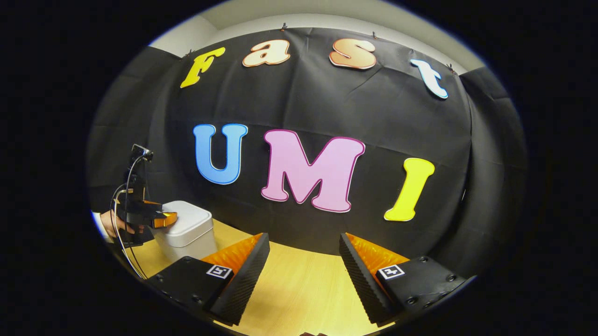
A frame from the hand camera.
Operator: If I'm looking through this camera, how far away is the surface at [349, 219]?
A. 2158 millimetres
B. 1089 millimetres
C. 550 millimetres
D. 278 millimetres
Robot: C. 550 millimetres
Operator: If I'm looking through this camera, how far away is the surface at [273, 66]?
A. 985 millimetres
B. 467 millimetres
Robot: B. 467 millimetres
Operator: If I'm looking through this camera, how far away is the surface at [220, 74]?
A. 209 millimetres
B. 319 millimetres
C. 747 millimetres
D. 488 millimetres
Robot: D. 488 millimetres
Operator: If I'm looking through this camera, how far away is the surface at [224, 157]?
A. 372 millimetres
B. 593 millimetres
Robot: B. 593 millimetres
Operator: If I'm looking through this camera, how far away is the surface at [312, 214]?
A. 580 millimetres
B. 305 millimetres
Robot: A. 580 millimetres
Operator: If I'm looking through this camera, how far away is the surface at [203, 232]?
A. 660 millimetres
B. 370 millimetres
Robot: B. 370 millimetres
